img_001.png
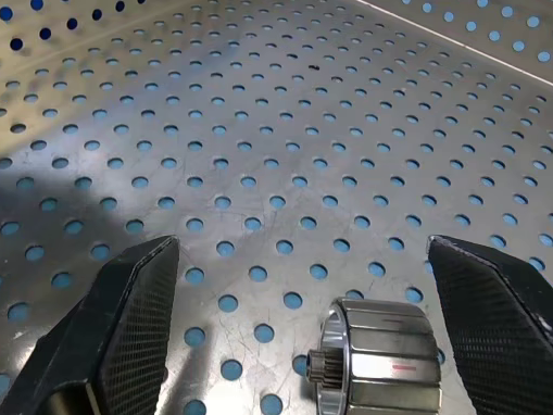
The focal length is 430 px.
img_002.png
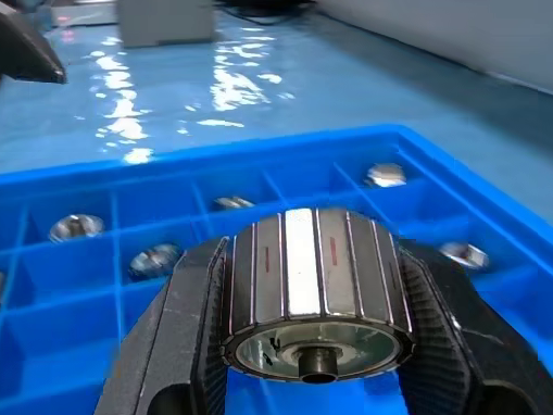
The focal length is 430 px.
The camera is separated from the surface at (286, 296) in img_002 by 7.3 centimeters.
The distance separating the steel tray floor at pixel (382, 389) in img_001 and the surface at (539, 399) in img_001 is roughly 4.0 centimeters.
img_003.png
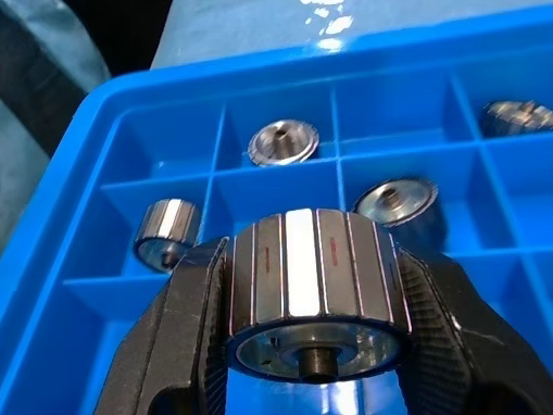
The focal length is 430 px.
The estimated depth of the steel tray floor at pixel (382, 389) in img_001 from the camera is 9.9 centimeters.
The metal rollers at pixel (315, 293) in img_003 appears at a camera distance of 7.1 centimeters.
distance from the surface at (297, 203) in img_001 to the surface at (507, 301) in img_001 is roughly 10.5 centimeters
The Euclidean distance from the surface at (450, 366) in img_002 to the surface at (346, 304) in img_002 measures 1.8 centimeters.
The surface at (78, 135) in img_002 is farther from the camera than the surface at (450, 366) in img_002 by 38.7 centimeters.
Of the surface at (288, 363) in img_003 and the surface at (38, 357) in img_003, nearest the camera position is the surface at (288, 363) in img_003.
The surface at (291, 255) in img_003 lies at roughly 7.7 centimeters from the camera.
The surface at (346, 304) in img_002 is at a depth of 7.1 centimeters.
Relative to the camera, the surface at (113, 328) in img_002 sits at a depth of 21.0 centimeters.
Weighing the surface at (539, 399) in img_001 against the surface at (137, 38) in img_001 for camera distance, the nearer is the surface at (539, 399) in img_001.
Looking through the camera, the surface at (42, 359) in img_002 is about 20.0 centimeters away.
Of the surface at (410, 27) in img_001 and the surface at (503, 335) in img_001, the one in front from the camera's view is the surface at (503, 335) in img_001.
